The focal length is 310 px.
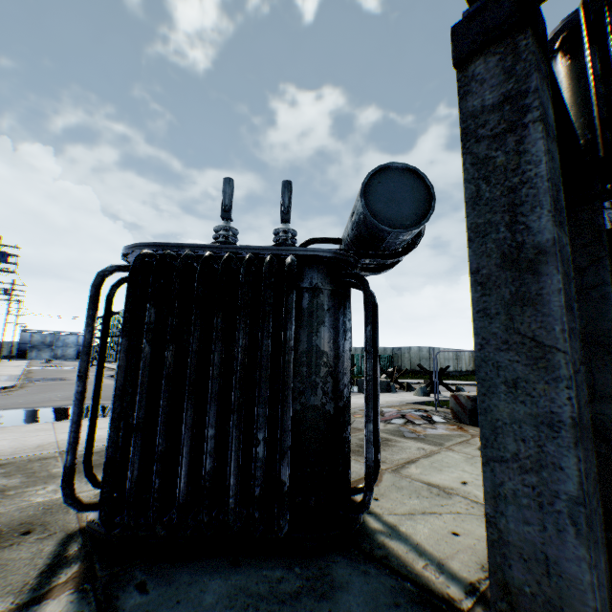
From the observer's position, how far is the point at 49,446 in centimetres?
582

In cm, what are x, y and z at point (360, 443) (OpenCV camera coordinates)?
(119, 296, 661)

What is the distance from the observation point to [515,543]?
3.63 feet

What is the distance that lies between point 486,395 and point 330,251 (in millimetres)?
2338

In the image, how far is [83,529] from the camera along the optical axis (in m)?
3.13

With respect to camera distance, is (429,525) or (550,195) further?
(429,525)

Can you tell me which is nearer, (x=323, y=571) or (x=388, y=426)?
(x=323, y=571)

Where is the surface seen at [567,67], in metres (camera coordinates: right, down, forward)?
(3.74, -3.41, 4.38)

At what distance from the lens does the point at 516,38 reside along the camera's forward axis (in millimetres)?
1327

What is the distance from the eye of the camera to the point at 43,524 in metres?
3.20

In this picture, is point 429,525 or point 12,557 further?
point 429,525

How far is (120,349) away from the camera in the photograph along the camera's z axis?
2.64 m

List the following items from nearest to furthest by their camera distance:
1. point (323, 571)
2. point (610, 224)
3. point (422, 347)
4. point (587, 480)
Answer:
point (587, 480) → point (323, 571) → point (610, 224) → point (422, 347)

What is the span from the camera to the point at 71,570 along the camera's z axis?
2537 mm

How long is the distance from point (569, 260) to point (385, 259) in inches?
94.1

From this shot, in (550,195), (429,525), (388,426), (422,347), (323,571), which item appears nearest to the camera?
(550,195)

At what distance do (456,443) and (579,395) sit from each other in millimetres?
6734

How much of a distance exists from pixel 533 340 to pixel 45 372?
123 feet

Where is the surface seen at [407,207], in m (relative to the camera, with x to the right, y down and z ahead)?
(1.08, -1.04, 3.24)

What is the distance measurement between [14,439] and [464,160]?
8836mm

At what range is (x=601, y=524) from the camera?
113cm

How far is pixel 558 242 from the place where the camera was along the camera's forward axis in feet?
3.90

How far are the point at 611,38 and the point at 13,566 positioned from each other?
8069 mm
